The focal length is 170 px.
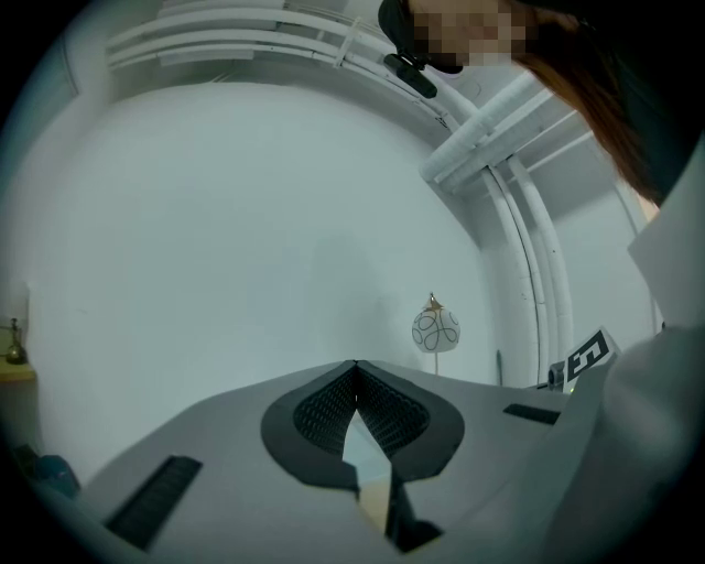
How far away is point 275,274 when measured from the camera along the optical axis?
481 millimetres

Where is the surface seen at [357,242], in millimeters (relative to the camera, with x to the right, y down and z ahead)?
(15, -149, 627)

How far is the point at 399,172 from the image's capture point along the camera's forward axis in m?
0.87

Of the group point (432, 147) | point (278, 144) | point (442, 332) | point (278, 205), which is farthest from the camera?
point (432, 147)

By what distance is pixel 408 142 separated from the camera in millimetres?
1053

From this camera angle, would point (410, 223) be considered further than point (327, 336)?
Yes

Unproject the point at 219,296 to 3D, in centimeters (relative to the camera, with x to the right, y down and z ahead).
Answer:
(-38.1, 4.4, 39.9)

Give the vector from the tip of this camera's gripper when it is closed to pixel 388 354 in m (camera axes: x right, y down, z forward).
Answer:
(0.119, 0.212, 0.462)

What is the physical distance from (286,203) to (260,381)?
587 mm

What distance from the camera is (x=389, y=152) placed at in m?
0.89

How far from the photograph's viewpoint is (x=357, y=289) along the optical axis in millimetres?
582

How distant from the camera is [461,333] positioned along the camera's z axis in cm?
76.9

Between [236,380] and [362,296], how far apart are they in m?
0.47

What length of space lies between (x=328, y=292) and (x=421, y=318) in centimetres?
29.4

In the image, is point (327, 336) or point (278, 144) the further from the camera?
point (278, 144)

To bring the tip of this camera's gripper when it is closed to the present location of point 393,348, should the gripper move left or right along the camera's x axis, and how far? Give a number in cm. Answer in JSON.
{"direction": "right", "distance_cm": 14.2}

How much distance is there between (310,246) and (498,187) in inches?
45.85

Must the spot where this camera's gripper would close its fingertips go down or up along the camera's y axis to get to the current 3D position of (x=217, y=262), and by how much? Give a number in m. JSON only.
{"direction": "up", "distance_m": 0.110}

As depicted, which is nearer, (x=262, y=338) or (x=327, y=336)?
(x=262, y=338)

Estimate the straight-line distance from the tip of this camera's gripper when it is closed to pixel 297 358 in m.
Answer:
0.42

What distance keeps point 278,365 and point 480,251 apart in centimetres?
142.5

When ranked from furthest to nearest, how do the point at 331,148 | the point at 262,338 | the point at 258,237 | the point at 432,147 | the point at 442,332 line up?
the point at 432,147
the point at 331,148
the point at 258,237
the point at 262,338
the point at 442,332

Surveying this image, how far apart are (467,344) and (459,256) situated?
52.1 centimetres

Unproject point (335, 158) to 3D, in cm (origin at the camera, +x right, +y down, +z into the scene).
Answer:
(-8.8, -59.7, 69.3)

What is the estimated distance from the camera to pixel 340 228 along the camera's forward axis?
0.61 meters

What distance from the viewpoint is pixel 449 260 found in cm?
85.6

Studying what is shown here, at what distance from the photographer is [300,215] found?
55.7cm
